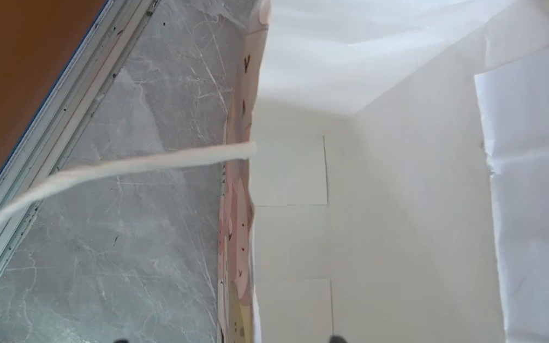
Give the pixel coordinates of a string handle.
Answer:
(36, 192)

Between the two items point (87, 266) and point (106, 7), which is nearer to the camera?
point (87, 266)

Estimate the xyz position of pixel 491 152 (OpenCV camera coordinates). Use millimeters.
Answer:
(99, -9, 184)

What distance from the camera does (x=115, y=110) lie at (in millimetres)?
358

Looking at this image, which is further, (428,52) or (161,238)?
(161,238)

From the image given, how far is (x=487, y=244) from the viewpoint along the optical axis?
0.623 feet

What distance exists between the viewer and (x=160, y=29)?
38.0 centimetres

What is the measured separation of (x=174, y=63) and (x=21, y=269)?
239 millimetres

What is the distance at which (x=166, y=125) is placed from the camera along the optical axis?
36.8 cm

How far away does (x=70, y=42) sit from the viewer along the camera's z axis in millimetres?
371

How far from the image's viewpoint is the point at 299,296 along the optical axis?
1.238 ft

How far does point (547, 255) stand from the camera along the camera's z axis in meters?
0.162

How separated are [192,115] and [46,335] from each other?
0.237 m

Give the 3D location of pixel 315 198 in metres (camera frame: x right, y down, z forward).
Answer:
(0.039, 0.025, 0.393)

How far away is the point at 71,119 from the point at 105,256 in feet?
0.448

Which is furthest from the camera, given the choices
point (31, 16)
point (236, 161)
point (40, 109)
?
point (40, 109)

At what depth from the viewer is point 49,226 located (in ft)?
1.085

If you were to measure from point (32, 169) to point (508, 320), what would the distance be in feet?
1.283

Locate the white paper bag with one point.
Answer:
[399,168]
